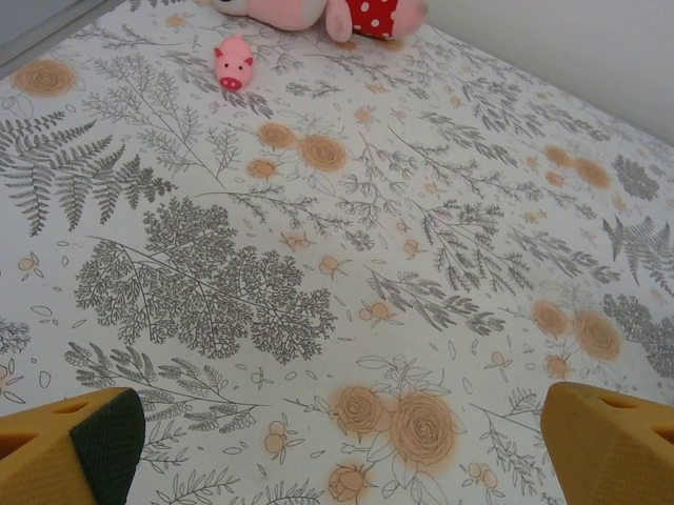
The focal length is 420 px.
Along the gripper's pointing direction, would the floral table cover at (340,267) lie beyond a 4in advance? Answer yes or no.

yes

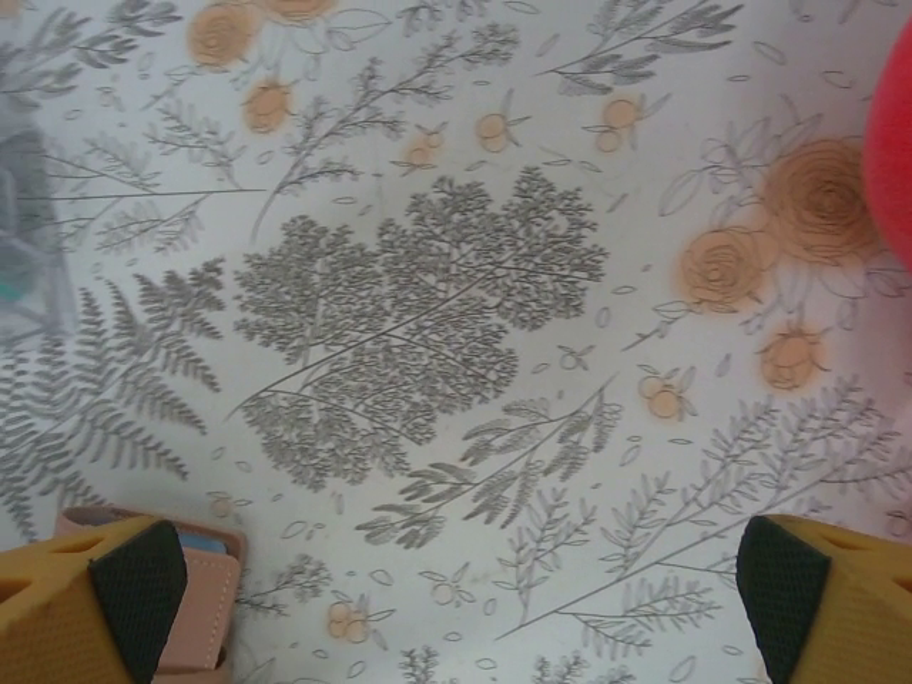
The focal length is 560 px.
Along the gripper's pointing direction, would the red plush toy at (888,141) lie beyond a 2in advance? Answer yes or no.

yes

